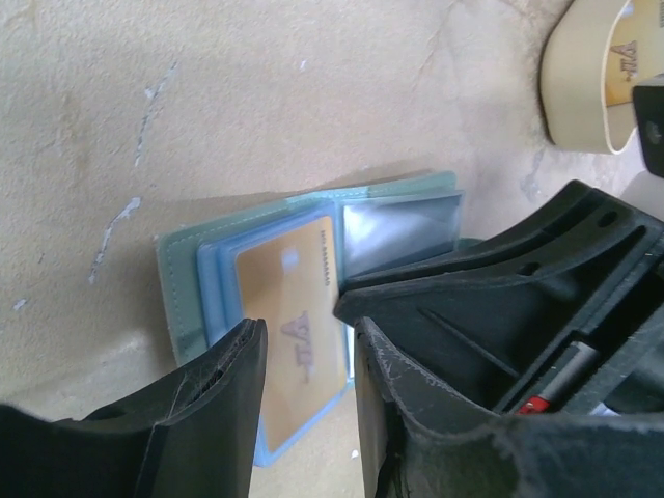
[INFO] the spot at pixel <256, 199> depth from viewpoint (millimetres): 174
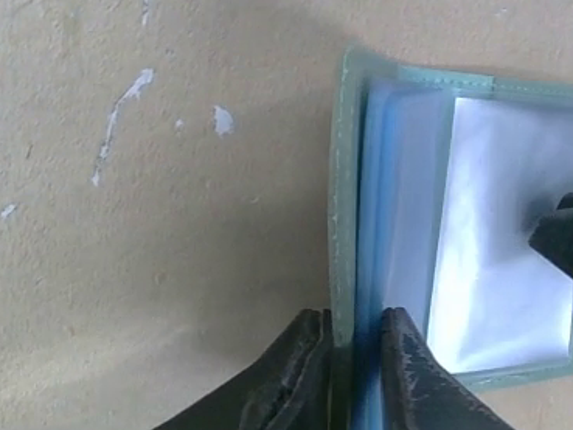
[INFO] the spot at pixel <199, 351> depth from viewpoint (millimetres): 186
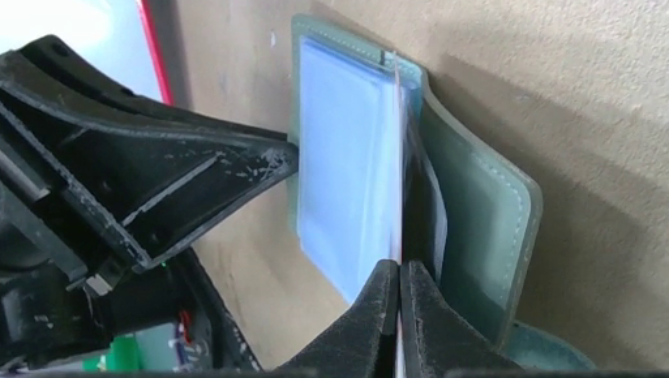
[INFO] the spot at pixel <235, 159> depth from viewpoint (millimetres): 249
